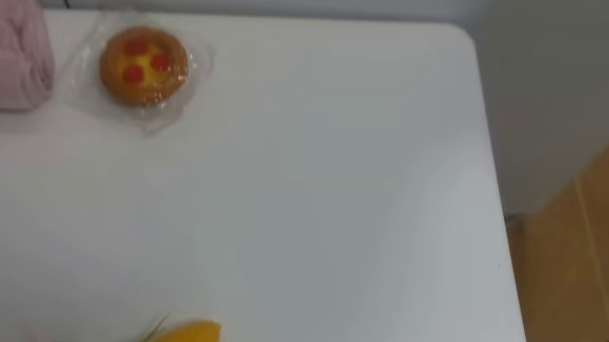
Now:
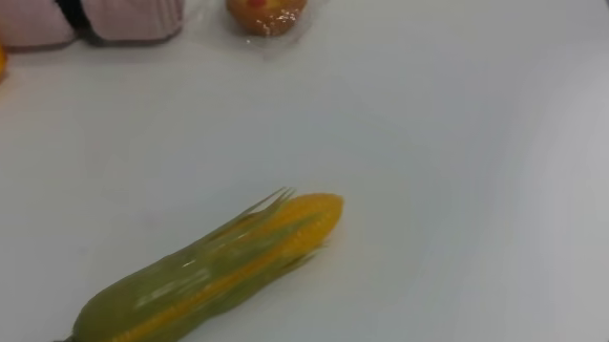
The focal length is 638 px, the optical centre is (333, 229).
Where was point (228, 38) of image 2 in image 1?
[104, 103]
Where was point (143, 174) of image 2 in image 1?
[17, 281]
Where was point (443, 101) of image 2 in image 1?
[323, 194]
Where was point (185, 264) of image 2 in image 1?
out of view
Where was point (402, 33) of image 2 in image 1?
[287, 105]
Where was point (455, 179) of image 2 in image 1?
[328, 288]
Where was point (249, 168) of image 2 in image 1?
[128, 273]
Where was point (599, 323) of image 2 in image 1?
out of view
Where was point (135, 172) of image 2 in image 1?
[9, 279]
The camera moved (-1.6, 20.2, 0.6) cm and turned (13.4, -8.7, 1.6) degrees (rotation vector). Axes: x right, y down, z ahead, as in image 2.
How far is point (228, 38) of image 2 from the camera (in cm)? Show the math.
Match in image 1: (104, 103)
Lens distortion: small
Without the rotation = (104, 103) rotated by (-13.4, 8.7, -1.6) degrees = (210, 261)
Shift in y = 261 − 38 = 223 px
Pixels from centre = 261 − 229 = 32 px
Depth = (focal length × move down − pixels from centre × move ahead) ÷ shift = (638 × 20.2 − 32 × 0.6) ÷ 223 = (12887.6 − 19.2) ÷ 223 = 12868.4 ÷ 223 = 57.7 cm
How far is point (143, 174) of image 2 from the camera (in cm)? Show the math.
Match in image 1: (17, 281)
Lens distortion: small
Without the rotation = (17, 281) rotated by (-13.4, 8.7, -1.6) degrees = (122, 437)
Shift in y = 437 − 174 = 263 px
Pixels from centre = 437 − 229 = 208 px
Depth = (focal length × move down − pixels from centre × move ahead) ÷ shift = (638 × 20.2 − 208 × 0.6) ÷ 263 = (12887.6 − 124.8) ÷ 263 = 12762.8 ÷ 263 = 48.5 cm
